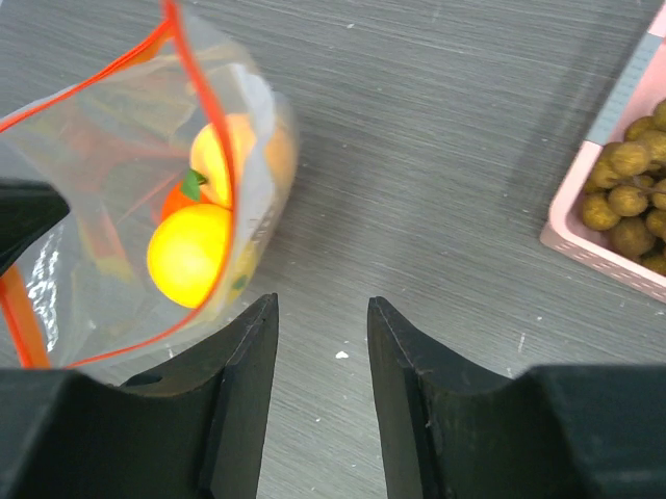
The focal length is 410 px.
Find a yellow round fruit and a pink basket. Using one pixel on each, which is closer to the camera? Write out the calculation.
Yellow round fruit: pixel (188, 246), depth ≈ 29.3 cm
Pink basket: pixel (639, 104), depth ≈ 33.2 cm
Comparison: 29.3 < 33.2
Closer: yellow round fruit
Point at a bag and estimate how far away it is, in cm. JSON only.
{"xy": [179, 130], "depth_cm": 42.6}
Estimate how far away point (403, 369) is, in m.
0.08
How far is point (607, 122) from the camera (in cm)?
26.2
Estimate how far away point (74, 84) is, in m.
0.47
